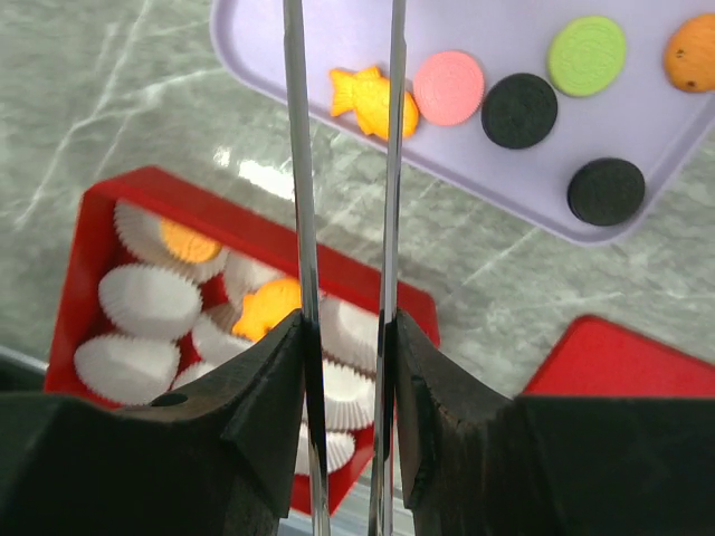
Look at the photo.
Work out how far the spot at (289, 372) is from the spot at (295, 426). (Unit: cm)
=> 1.2
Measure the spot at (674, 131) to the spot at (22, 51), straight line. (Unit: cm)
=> 43.6
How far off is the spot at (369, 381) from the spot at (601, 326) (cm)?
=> 18.4
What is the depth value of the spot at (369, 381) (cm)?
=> 34.0
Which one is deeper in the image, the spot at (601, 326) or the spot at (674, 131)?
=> spot at (601, 326)
